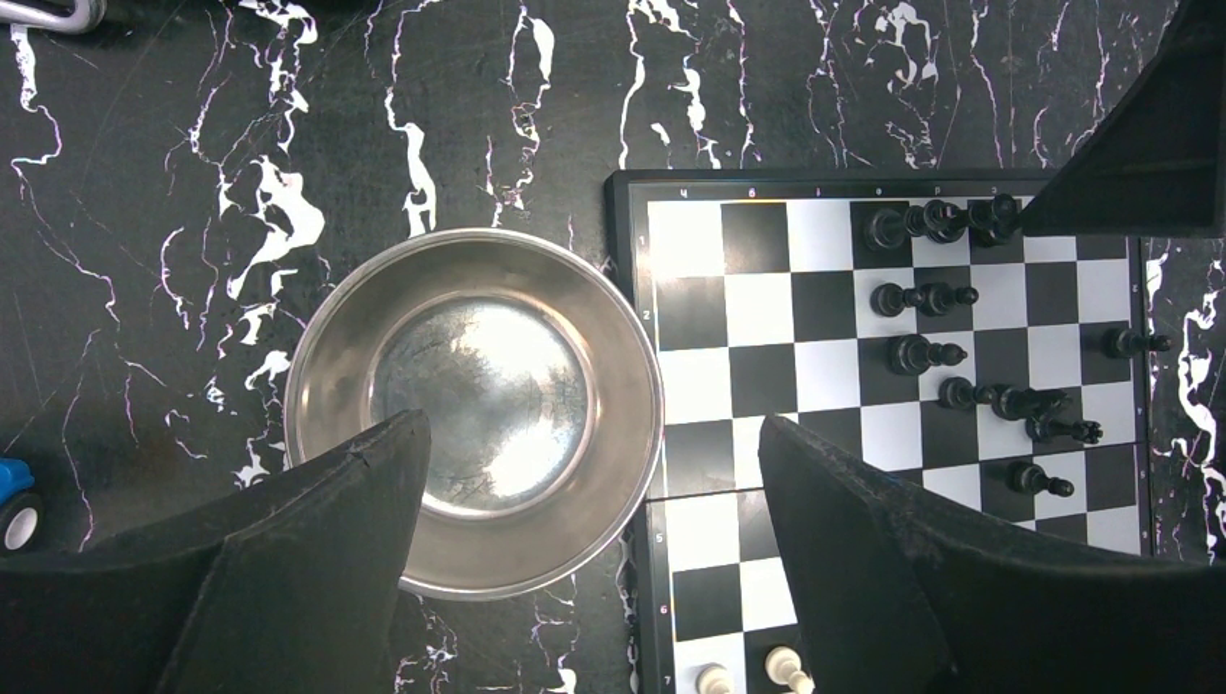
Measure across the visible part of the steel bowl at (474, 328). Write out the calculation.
Actual size ~ 13.7 cm
Edge pixels: (358, 269), (605, 545)
Apparent size = sqrt((605 - 358)**2 + (545 - 269)**2) = 370 px
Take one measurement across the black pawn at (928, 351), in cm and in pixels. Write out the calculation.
Actual size ~ 3.1 cm
Edge pixels: (890, 359), (958, 346)
Apparent size = sqrt((958 - 890)**2 + (359 - 346)**2) = 69 px
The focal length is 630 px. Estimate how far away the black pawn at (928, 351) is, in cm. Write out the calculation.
Distance = focal length * actual size / apparent size = 630 * 3.1 / 69 = 28.3 cm
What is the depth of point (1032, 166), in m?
0.33
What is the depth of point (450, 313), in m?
0.26
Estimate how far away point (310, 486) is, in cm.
9.5
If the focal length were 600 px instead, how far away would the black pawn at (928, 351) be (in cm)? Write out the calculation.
Distance = focal length * actual size / apparent size = 600 * 3.1 / 69 = 27.0 cm
